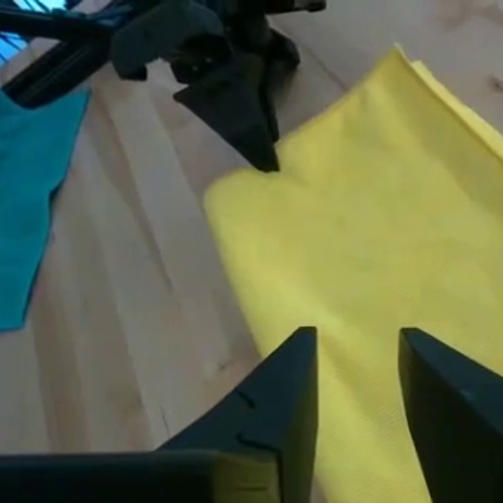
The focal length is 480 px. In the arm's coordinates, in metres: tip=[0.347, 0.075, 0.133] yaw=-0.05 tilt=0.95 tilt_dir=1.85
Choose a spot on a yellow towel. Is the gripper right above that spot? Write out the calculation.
Yellow towel: at (410, 229)
Where the gripper would land: (477, 448)
Gap right in the picture ≈ -0.019 m
Gap up in the picture ≈ 0.127 m
Picture right, in the arm's axes = (cos(yaw), sin(yaw)) = (cos(-0.05), sin(-0.05)) = (0.999, -0.050)
Picture up, in the arm's axes = (-sin(yaw), cos(yaw)) = (0.050, 0.999)
Move = gap right * picture right + gap up * picture up = -0.019 * (0.999, -0.050) + 0.127 * (0.050, 0.999) = (-0.013, 0.128) m
Target = tip + move = (0.347, 0.075) + (-0.013, 0.128) = (0.334, 0.203) m
Distance to move = sqrt((-0.013)^2 + 0.128^2) = 0.129 m
Lined up (within 0.02 m)? 0.129 >= 0.02, so no
